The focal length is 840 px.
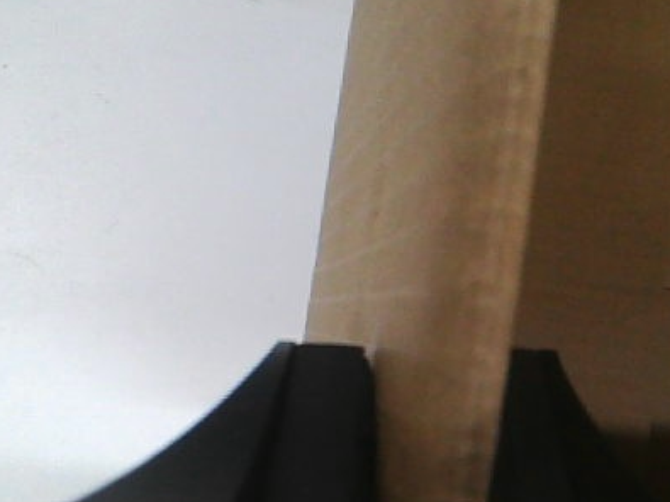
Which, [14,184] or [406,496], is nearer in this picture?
[406,496]

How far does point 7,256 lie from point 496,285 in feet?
1.476

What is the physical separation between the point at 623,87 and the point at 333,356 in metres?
0.297

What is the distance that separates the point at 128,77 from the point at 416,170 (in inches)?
21.47

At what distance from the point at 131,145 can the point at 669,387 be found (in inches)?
15.04

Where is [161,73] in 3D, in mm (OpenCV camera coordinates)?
(-127, -131, 621)

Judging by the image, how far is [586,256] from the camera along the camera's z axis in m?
0.348

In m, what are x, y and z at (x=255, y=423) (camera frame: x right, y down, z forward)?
(-0.008, 0.018, 0.092)

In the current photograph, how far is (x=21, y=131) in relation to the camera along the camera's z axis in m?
0.571

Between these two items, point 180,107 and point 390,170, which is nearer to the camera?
point 390,170

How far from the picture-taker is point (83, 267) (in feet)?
1.566

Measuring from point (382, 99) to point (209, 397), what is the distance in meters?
0.426

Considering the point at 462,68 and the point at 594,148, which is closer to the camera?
the point at 462,68

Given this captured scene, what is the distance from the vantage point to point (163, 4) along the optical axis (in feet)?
2.223

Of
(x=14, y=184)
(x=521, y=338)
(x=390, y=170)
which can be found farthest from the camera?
(x=14, y=184)

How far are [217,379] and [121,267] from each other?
0.084 metres

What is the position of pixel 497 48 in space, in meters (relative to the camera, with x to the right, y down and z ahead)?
(0.016, -0.021, 0.083)

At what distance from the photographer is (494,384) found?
0.261 ft

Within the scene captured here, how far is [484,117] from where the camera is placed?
0.083 meters

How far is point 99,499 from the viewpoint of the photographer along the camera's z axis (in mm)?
75

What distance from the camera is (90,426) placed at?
441mm

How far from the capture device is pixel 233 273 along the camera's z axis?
1.579 feet

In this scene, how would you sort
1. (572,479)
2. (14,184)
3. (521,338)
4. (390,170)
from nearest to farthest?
1. (572,479)
2. (390,170)
3. (521,338)
4. (14,184)
